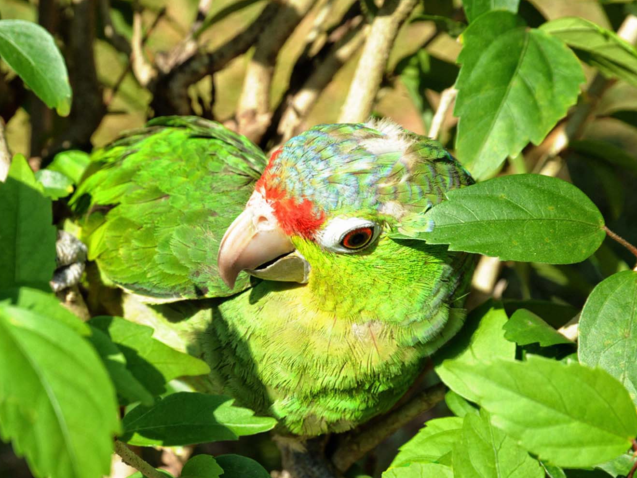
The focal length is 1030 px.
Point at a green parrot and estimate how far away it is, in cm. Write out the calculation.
Location: (289, 264)
Edge pixels: (89, 167), (442, 344)
Apparent size = √((442 − 89)² + (344 − 167)²) = 395 px
Actual size ≈ 9.7 cm
Depth = focal length × actual size ÷ apparent size = 1030 × 9.7 ÷ 395 = 25.3 cm
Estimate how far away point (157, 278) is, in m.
0.276
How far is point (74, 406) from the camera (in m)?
0.150
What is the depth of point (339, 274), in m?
0.243
